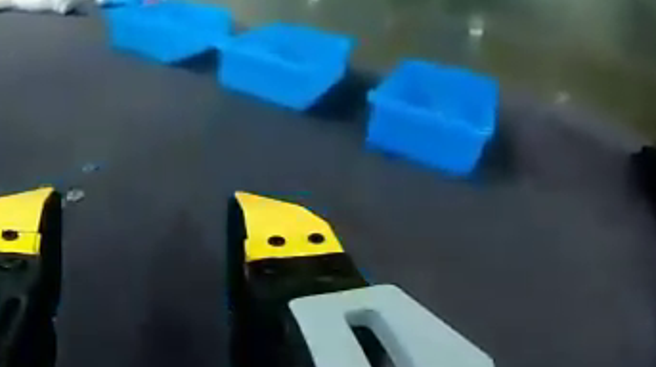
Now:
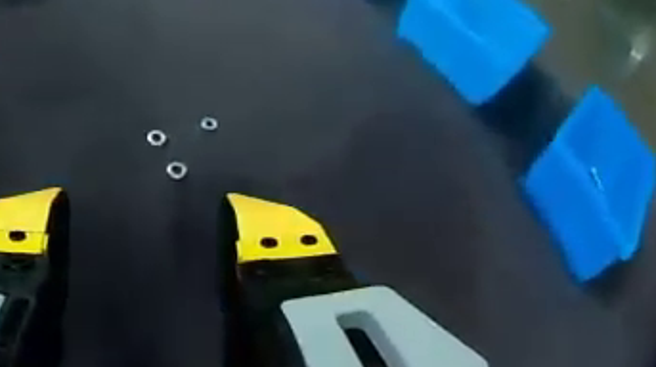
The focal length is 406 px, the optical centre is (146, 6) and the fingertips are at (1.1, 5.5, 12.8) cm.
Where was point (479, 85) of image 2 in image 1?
[302, 96]
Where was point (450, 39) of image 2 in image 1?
[267, 72]
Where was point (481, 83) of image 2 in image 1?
[304, 94]
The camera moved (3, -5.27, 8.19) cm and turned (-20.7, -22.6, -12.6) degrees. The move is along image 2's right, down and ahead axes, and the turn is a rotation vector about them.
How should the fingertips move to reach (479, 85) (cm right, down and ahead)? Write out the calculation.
Match in image 1: (302, 96)
Lens distortion: too large to triangulate
Depth ~ 23.4 cm
Right of the camera ~ 26.0 cm
Down from the camera ~ 6.2 cm
Offset = (right, down, depth) - fingertips = (26.0, 6.2, 23.4) - (1.1, 5.5, 12.8) = (24.9, 0.7, 10.6) cm
Between the fingers? no
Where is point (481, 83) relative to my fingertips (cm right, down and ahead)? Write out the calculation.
Match in image 1: (304, 94)
Lens distortion: too large to triangulate
Depth ~ 23.2 cm
Right of the camera ~ 26.0 cm
Down from the camera ~ 6.0 cm
Offset = (right, down, depth) - fingertips = (26.0, 6.0, 23.2) - (1.1, 5.5, 12.8) = (24.9, 0.5, 10.4) cm
Between the fingers? no
